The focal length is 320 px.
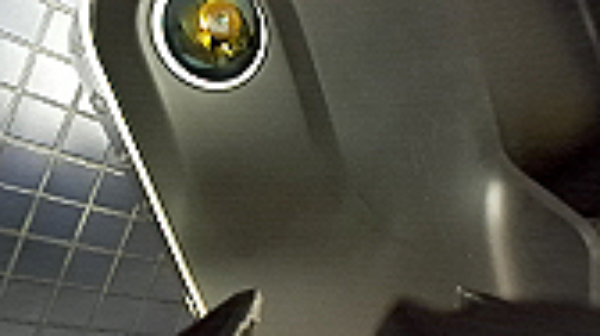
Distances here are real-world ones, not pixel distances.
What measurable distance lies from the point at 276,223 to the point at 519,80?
26.6cm

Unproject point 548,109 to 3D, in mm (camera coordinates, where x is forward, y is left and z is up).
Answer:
(294, -234, 64)

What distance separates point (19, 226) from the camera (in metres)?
0.39

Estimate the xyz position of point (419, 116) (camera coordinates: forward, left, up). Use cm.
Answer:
(21.3, -8.3, 4.1)

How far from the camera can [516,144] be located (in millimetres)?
280

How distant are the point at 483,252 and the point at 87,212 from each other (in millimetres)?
443

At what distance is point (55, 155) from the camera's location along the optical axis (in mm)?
391

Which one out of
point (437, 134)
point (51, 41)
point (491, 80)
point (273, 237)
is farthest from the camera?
point (51, 41)

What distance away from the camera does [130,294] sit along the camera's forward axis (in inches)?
16.67

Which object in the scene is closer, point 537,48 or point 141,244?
point 537,48

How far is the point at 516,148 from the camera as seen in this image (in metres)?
0.28

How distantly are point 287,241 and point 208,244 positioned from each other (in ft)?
0.14

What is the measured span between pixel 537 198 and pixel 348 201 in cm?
12.2

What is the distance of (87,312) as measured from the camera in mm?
416

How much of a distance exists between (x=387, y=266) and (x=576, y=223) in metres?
0.12

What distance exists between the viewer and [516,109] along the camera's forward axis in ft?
0.93

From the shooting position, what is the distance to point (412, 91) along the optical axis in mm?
213

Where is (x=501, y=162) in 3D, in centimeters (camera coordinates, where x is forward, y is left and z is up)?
(22.2, -14.4, 1.0)

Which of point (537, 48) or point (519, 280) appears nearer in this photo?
point (519, 280)

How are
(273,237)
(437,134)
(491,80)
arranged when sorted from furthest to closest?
(491,80) → (437,134) → (273,237)

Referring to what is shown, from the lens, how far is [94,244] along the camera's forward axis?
16.18 inches

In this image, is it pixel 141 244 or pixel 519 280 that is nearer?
pixel 519 280

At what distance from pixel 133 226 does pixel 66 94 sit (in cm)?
18.2
